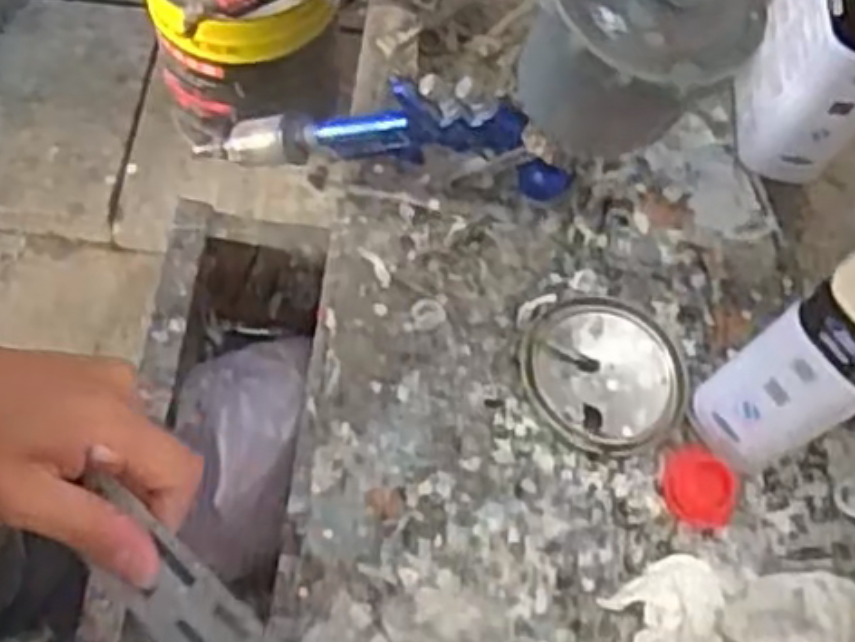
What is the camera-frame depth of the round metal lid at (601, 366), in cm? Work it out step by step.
Edges: (520, 374), (685, 374)
Actual size parallel to the image plane ≈ 9.9 cm
Size in pixels = 685 − 520 = 165 px
Focal length ≈ 1120 px
Distance from the camera = focal length × actual size / size in pixels = 1120 × 9.9 / 165 = 67.2 cm
